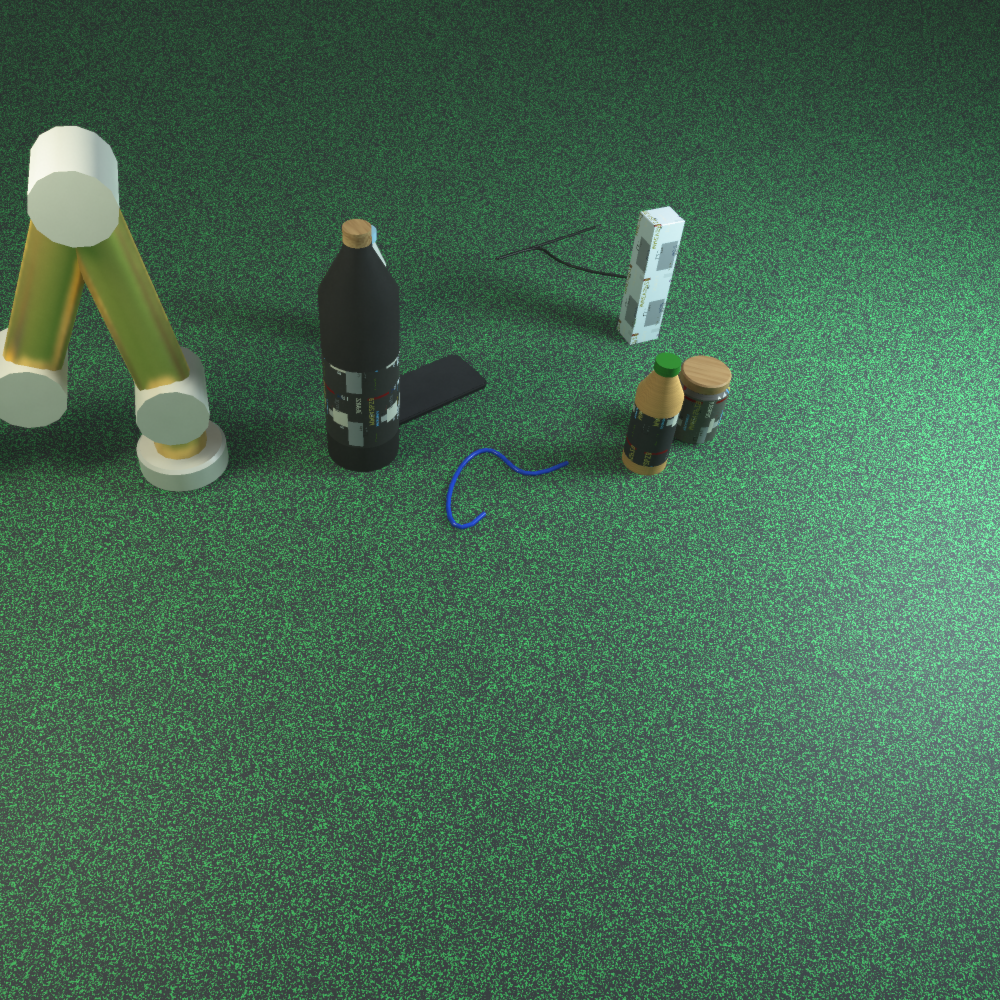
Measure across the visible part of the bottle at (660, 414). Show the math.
Physical span ≈ 5.4 cm
Opposite edges: (633, 408), (677, 419)
Span in the image = √((677 − 633)² + (419 − 408)²) = 45 px
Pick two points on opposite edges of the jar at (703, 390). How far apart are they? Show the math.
Physical span ≈ 10.9 cm
Opposite edges: (700, 442), (706, 356)
Span in the image = √((706 − 700)² + (442 − 356)²) = 86 px
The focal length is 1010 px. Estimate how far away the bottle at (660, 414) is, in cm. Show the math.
Distance from the camera = focal length × physical span ÷ span in the image = 1010 × 5.4 ÷ 45 = 121.2 cm
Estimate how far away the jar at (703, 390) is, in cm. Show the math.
Distance from the camera = focal length × physical span ÷ span in the image = 1010 × 10.9 ÷ 86 = 128.0 cm
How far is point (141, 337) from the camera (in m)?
1.044
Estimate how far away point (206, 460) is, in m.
1.177
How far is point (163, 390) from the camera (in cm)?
108.9
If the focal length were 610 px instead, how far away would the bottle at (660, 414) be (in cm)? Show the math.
Distance from the camera = focal length × physical span ÷ span in the image = 610 × 5.4 ÷ 45 = 73.2 cm
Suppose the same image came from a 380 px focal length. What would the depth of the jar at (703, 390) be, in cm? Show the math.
Distance from the camera = focal length × physical span ÷ span in the image = 380 × 10.9 ÷ 86 = 48.2 cm
